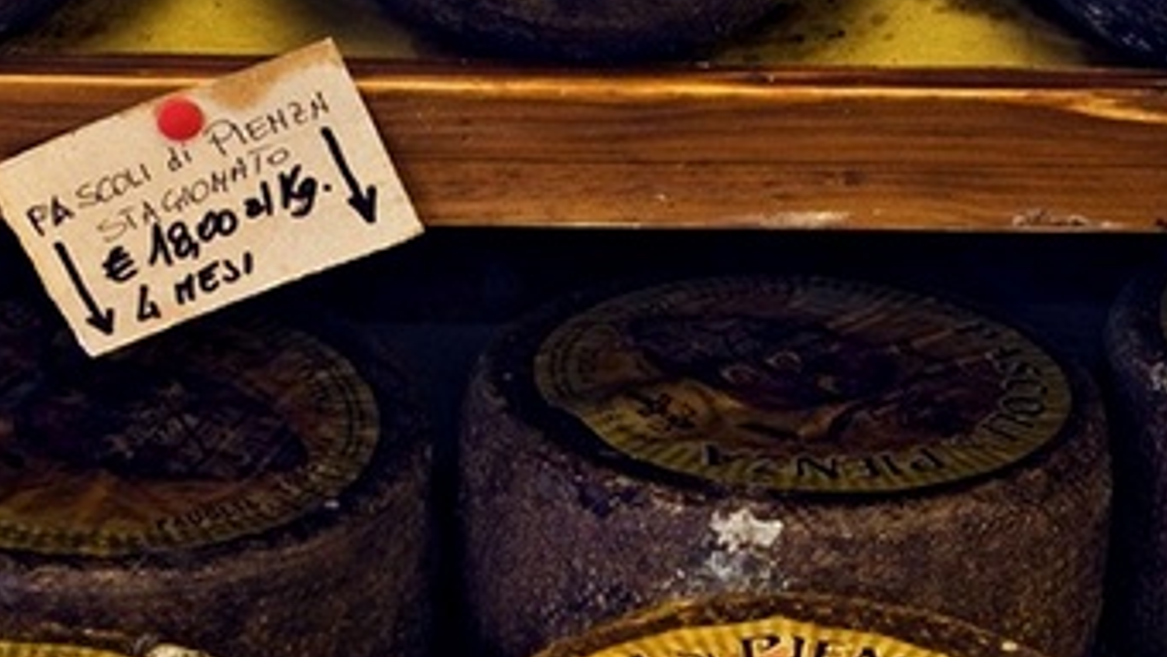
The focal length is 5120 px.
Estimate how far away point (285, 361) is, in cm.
135.9
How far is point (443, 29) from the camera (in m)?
1.131
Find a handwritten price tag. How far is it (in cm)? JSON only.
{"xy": [203, 196], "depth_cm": 113.4}
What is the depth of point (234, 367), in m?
1.353
